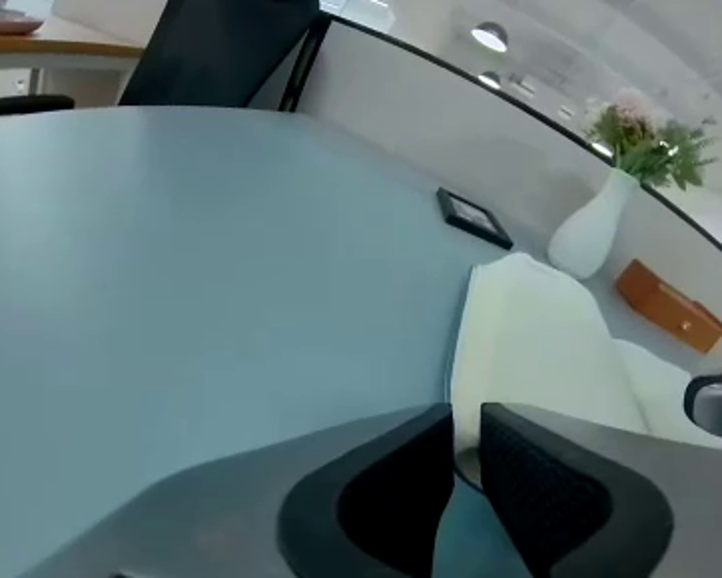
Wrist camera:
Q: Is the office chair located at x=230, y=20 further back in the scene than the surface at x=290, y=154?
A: yep
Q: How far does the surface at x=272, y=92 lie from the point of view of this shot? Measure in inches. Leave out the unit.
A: 27.2
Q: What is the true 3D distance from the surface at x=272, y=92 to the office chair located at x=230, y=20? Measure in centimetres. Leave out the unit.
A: 19.7
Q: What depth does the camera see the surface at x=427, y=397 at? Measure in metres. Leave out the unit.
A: 0.156
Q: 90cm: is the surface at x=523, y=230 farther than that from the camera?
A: nope
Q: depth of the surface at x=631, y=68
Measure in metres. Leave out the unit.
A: 2.569
